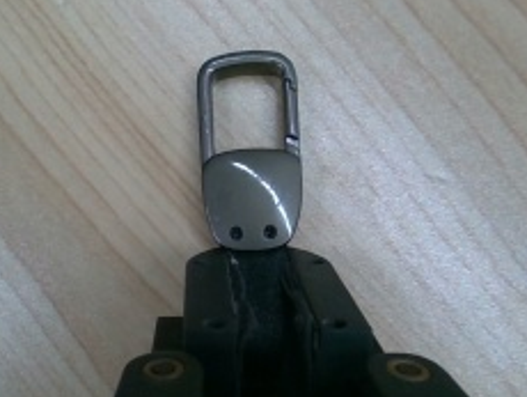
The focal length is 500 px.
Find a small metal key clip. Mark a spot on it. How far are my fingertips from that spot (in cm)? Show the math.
Where the fingertips would meet: at (251, 290), depth ≈ 11.2 cm
Small metal key clip: at (250, 175), depth ≈ 8.5 cm
Forward = object depth - fingertip depth = 8.5 - 11.2 = -2.7 cm
Right of the fingertips ≈ -0.2 cm
Down from the fingertips ≈ -2.1 cm
Distance = √(forward² + right² + down²) = √((-2.7)² + (-0.2)² + (-2.1)²) = 3.4 cm
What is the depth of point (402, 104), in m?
0.110
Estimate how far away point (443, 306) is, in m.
0.110
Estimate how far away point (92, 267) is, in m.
0.113
